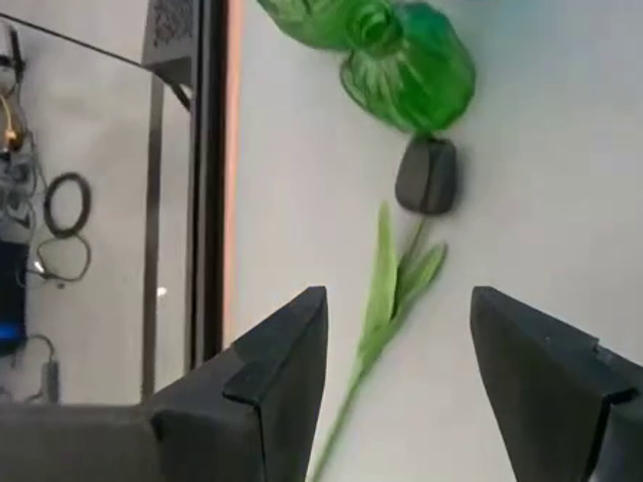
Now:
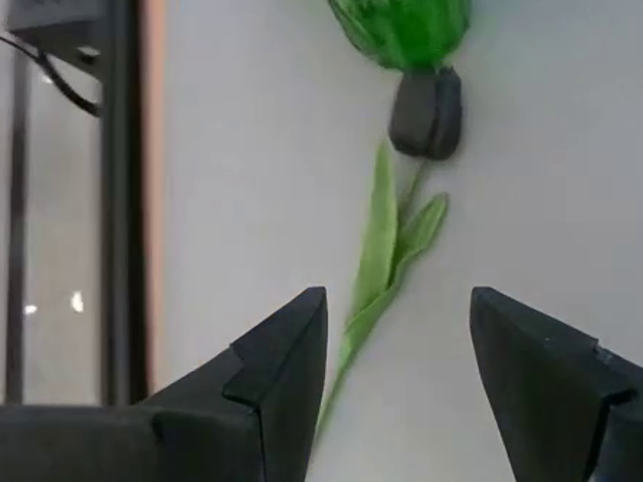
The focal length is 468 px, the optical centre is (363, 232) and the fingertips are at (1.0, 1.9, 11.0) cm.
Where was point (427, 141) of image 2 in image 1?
[422, 202]
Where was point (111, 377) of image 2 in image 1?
[193, 359]
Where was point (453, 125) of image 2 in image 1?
[448, 186]
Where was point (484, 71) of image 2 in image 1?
[481, 136]
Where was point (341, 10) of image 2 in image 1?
[354, 97]
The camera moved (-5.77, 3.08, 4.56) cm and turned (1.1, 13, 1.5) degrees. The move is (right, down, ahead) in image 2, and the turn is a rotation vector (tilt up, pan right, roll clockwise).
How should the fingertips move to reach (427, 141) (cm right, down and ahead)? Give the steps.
Same point in image 1: (422, 202)
Lens distortion: small
Corrected for the turn = (422, 202) rotated by (-1.1, -13, -1.5) degrees = (315, 211)
Parallax in x = 315 - 427 = -112 px
Pixels from centre = 315 - 363 = -48 px
Depth = (focal length * move right - pixels from centre * move ahead) / parallax = (468 * (-5.77) - (-48) * 4.56) / (-112) = (-2700.36 - (-218.88)) / (-112) = -2481.48 / (-112) = 22.2 cm
Right of the camera = (x - centre x) * depth / focal length = (427 - 363) * 22.2 / 468 = 3.0 cm
Down from the camera = (y - centre y) * depth / focal length = (141 - 232) * 22.2 / 468 = -4.3 cm
From the fingertips = (right, down, depth) - fingertips = (3.0, -4.3, 22.2) - (1.0, 1.9, 11.0) = (2.0, -6.2, 11.2) cm
Between the fingers? no
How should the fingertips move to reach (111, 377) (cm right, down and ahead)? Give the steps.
Same point in image 1: (193, 359)
Lens distortion: small
Corrected for the turn = (193, 359) rotated by (-1.1, -13, -1.5) degrees = (62, 391)
Parallax in x = 62 - 111 = -49 px
Pixels from centre = 62 - 363 = -301 px
Depth = (focal length * move right - pixels from centre * move ahead) / parallax = (468 * (-5.77) - (-301) * 4.56) / (-49) = (-2700.36 - (-1372.56)) / (-49) = -1327.8 / (-49) = 27.1 cm
Right of the camera ≈ -14.8 cm
Down from the camera ≈ 8.5 cm
From the fingertips = (right, down, depth) - fingertips = (-14.8, 8.5, 27.1) - (1.0, 1.9, 11.0) = (-15.8, 6.6, 16.1) cm
Between the fingers? no
